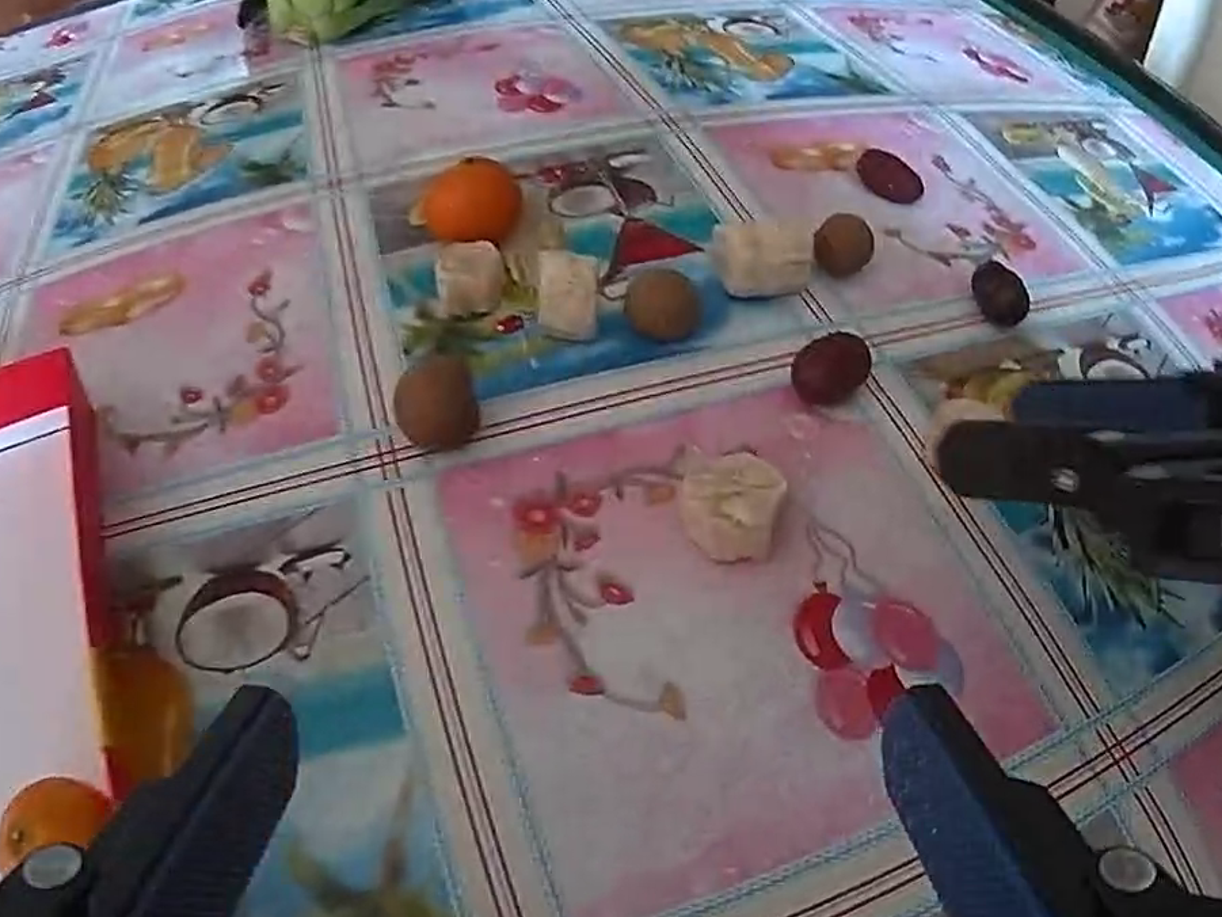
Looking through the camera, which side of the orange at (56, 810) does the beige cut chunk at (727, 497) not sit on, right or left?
left
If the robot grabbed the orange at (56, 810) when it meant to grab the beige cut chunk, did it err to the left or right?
left
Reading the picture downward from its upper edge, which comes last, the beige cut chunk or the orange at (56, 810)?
the orange
